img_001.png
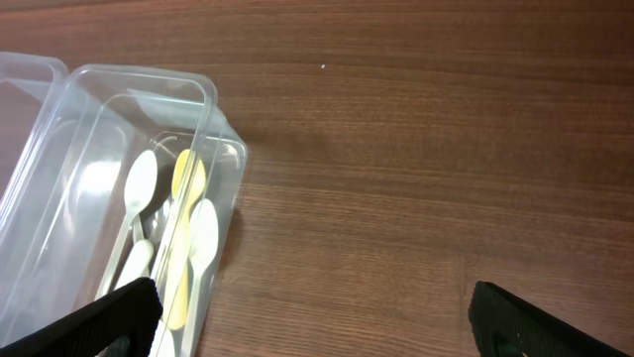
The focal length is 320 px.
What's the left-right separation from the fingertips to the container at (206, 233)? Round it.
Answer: Just about 0.09 meters left.
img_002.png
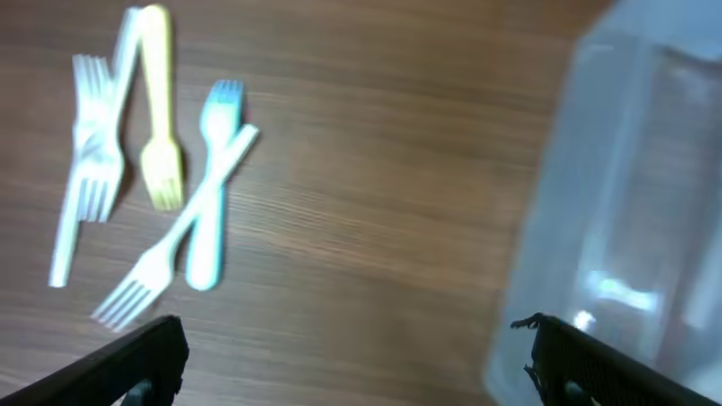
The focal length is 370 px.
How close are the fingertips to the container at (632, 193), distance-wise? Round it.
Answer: About 0.28 meters from the container at (632, 193).
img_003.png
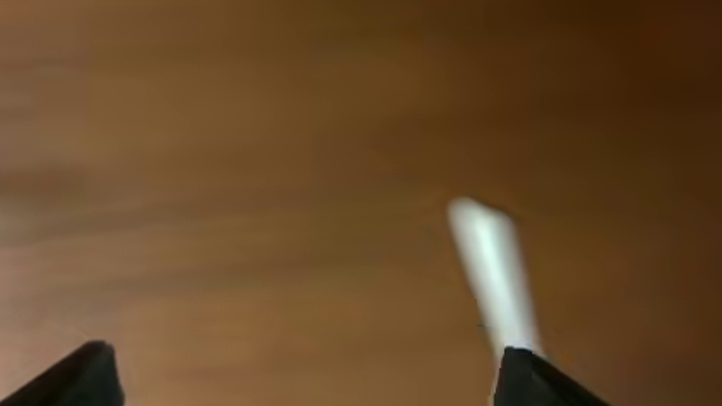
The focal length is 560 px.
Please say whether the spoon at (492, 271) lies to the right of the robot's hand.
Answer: Yes.
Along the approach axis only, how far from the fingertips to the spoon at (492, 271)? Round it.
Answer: The spoon at (492, 271): 0.22 meters.
